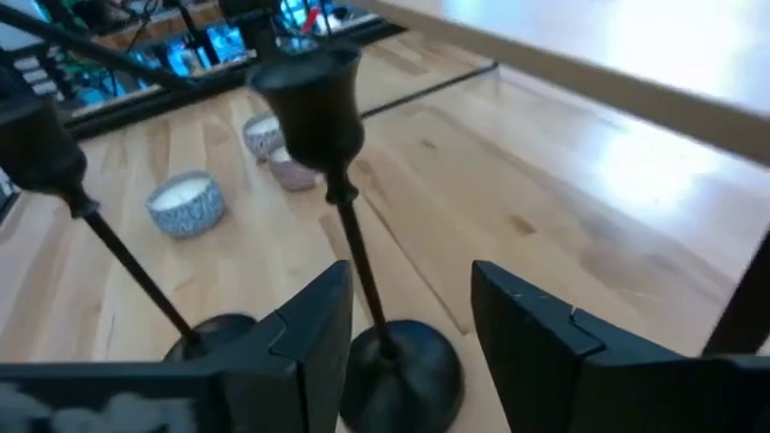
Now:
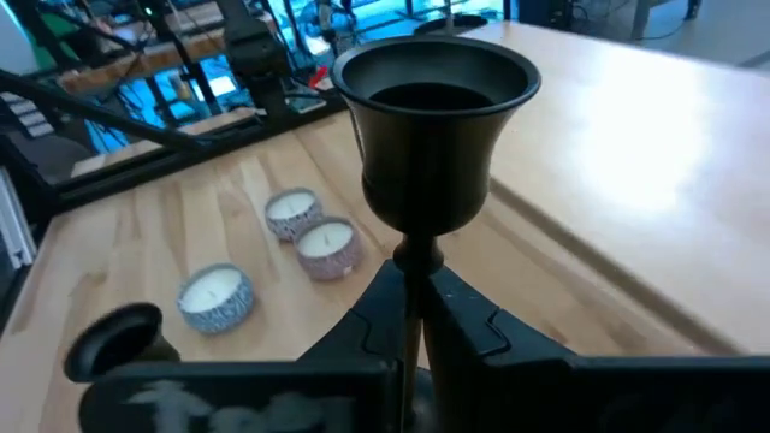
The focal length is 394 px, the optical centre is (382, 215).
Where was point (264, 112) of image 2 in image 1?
[254, 53]
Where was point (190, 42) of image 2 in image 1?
[195, 9]
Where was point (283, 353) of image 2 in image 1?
[247, 251]
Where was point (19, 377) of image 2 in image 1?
out of view
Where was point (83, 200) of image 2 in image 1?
[76, 137]
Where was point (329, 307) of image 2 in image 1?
[298, 212]
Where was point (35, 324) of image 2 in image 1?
[17, 237]
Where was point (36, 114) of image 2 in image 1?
[48, 82]
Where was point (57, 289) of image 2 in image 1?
[41, 209]
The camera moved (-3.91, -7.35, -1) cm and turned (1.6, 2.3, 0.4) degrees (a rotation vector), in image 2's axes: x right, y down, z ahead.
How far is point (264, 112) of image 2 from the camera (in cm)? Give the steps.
Same point in image 1: (254, 53)
Lens distortion: small
Without the rotation = (254, 53) rotated by (-1.6, -2.3, -0.4) degrees = (237, 65)
Parallax in y = 65 - 112 = -47 px
Pixels from centre = 65 - 215 = -150 px
Depth = (focal length · move down - pixels from centre · move ahead) / parallax = (394 · (-7.35) - (-150) · (-1)) / (-47) = (-2895.9 - 150) / (-47) = -3045.9 / (-47) = 64.8 cm
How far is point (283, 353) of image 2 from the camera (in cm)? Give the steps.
Same point in image 1: (247, 251)
Lens distortion: small
Without the rotation = (247, 251) rotated by (-1.6, -2.3, -0.4) degrees = (229, 264)
Parallax in y = 264 - 353 = -89 px
Pixels from centre = 264 - 215 = 49 px
Depth = (focal length · move down - pixels from centre · move ahead) / parallax = (394 · (-7.35) - 49 · (-1)) / (-89) = (-2895.9 - (-49)) / (-89) = -2846.9 / (-89) = 32.0 cm
